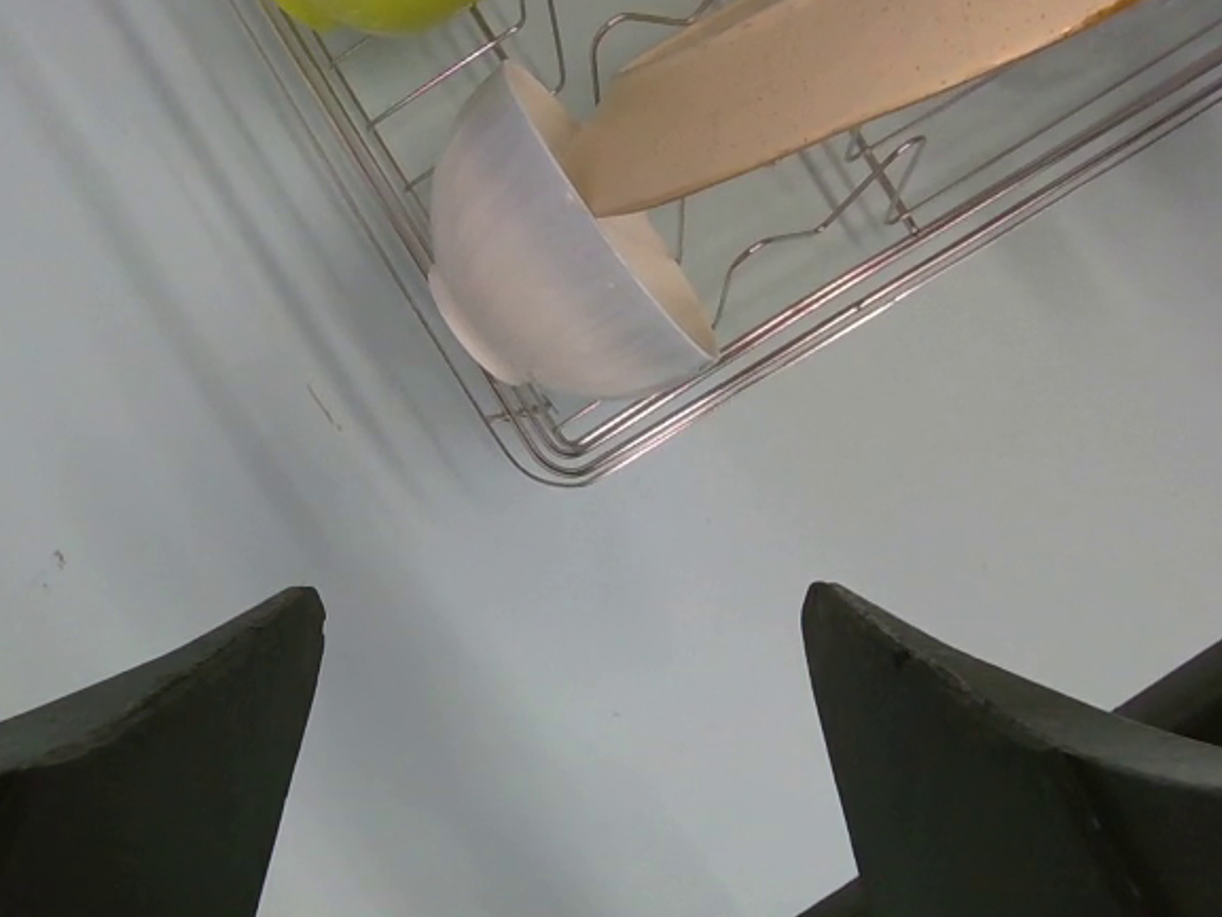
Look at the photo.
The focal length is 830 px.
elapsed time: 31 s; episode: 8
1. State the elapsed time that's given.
31 s
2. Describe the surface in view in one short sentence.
It is a plain, pale blue-grey surface with a few small marks.
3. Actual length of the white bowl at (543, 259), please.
96 mm
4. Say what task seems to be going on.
Handling dishes at a rack
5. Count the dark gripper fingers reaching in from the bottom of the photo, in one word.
Two
